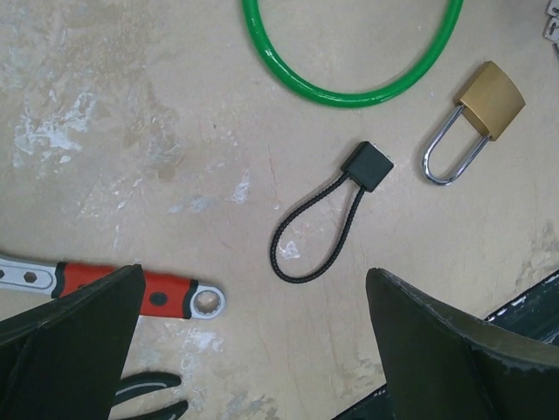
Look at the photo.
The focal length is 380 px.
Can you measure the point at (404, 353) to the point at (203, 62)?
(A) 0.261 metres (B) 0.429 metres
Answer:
A
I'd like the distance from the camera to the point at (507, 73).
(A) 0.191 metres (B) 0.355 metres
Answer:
B
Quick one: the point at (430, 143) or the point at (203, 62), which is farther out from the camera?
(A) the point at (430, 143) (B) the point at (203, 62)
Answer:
A
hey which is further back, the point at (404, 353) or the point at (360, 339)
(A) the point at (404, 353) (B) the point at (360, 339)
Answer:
B
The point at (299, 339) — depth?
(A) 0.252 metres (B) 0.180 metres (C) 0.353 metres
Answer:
C
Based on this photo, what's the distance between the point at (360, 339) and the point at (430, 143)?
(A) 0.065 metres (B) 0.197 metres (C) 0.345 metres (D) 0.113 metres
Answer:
B
